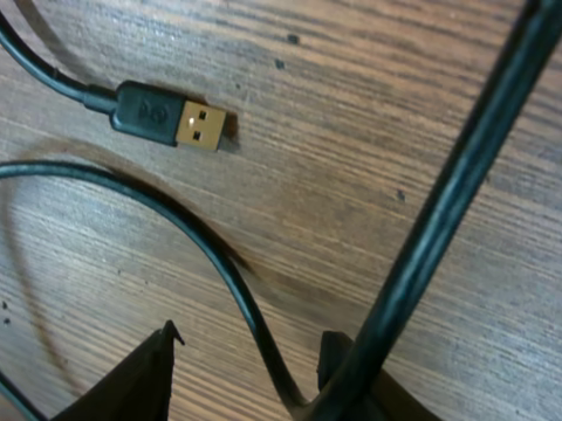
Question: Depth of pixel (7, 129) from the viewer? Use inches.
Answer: About 5.0 inches

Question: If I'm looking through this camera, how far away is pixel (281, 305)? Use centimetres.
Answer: About 13.3 centimetres

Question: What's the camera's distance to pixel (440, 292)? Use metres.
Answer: About 0.119 metres

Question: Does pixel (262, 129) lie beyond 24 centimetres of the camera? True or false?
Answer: False

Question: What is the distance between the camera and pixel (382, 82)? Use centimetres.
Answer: About 9.9 centimetres

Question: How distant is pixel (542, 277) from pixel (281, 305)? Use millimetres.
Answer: About 77 millimetres

